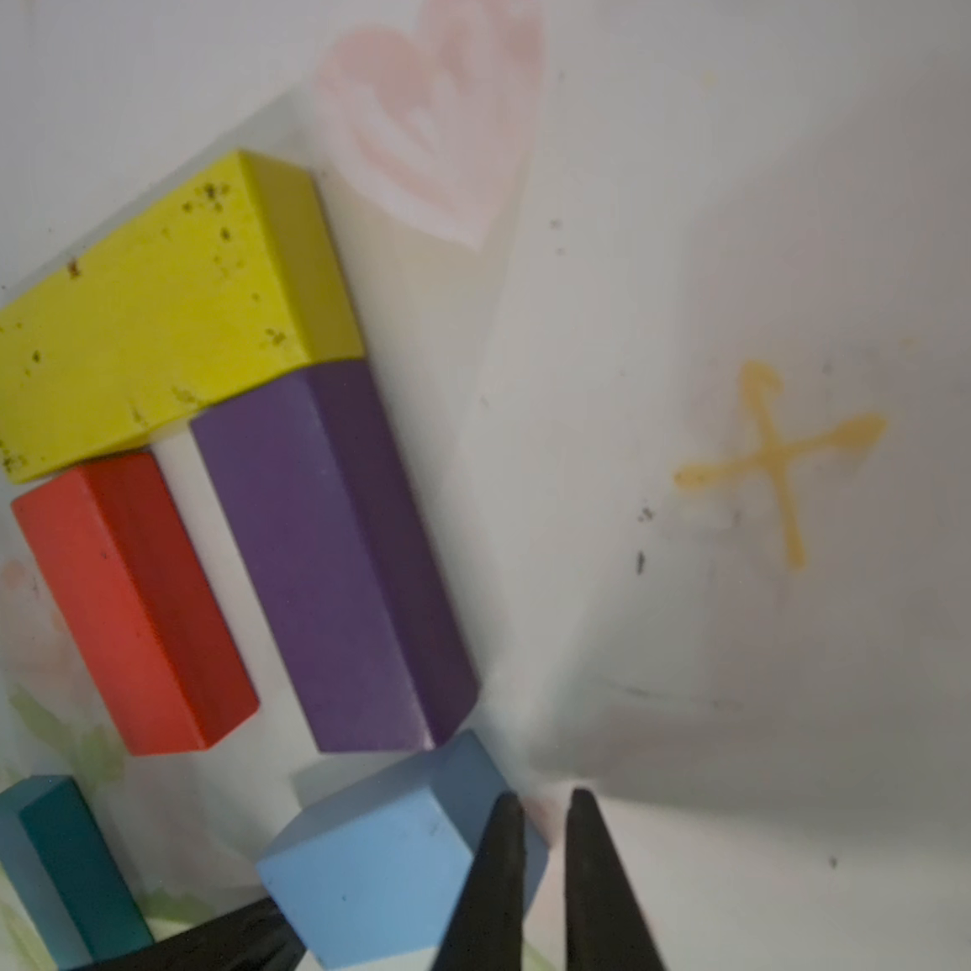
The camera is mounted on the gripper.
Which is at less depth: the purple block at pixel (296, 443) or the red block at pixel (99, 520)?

purple block

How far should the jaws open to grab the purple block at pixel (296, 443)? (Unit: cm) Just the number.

3.1

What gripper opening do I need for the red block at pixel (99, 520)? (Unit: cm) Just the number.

3.2

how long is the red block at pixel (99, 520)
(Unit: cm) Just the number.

6.0

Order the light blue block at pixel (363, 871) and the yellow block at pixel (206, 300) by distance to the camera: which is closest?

yellow block

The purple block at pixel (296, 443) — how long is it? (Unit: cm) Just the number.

6.0

